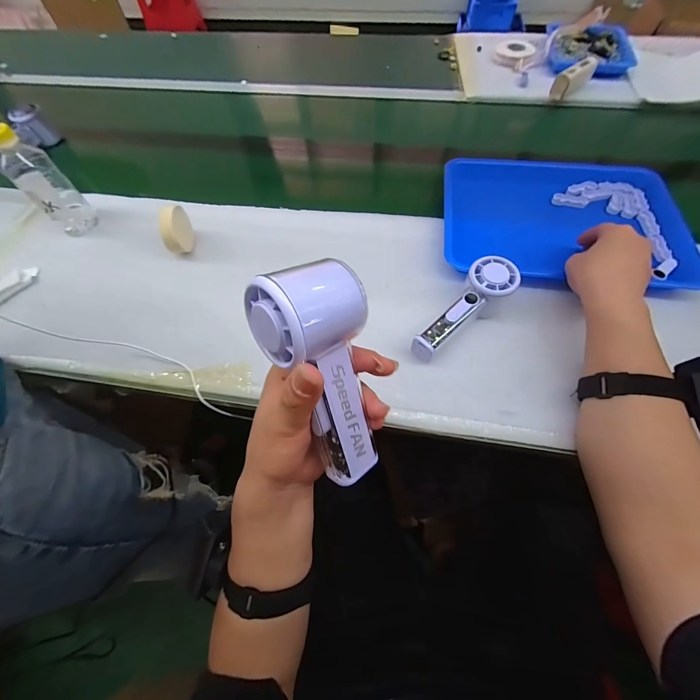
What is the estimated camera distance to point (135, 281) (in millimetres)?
536

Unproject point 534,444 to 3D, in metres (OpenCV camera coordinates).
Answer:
(0.197, 0.101, 0.330)

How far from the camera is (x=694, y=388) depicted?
28.2cm

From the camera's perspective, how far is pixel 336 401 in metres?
0.20

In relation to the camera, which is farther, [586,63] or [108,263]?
[586,63]

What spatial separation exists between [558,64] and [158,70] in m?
1.40

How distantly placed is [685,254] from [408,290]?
15.12 inches

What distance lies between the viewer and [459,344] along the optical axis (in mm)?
385

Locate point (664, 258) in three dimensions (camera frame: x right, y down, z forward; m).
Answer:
(0.446, -0.130, 0.439)

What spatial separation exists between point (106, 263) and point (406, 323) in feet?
1.65

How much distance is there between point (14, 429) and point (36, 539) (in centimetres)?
10.6

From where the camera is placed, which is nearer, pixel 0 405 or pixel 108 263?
pixel 0 405

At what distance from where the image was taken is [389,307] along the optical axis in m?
0.42

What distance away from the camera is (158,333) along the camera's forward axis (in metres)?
0.56

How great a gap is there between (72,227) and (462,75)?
2.992 ft

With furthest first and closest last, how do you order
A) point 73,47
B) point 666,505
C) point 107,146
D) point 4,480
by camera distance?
point 107,146 → point 73,47 → point 4,480 → point 666,505

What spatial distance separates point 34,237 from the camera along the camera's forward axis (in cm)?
47.4

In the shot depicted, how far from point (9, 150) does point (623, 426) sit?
786 millimetres

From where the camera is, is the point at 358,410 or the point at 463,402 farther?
the point at 463,402

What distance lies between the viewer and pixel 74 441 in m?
0.35

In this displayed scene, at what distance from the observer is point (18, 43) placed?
2.772 ft

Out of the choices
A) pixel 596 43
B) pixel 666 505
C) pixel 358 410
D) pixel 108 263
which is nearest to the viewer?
pixel 358 410

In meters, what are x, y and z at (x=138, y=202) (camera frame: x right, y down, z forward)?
(-0.364, -0.253, 0.532)
